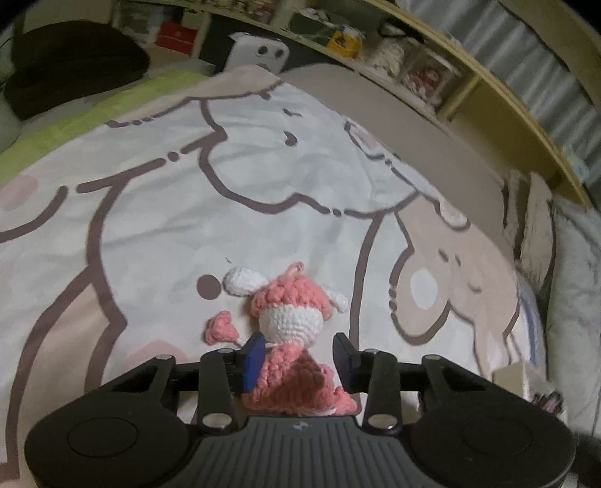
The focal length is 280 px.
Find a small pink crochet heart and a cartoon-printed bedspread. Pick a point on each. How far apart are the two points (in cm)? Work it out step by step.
Small pink crochet heart: at (220, 327), depth: about 17.3 cm
Cartoon-printed bedspread: at (124, 231), depth: about 18.2 cm
Difference in the image plane: about 10.7 cm
Depth difference = 18.2 - 17.3 = 0.9 cm
Straight-line distance = sqrt(difference in the image plane^2 + depth difference^2) = sqrt(10.7^2 + 0.9^2) = 10.7 cm
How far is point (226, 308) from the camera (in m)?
0.201
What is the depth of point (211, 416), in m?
0.062
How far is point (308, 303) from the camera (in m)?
0.184
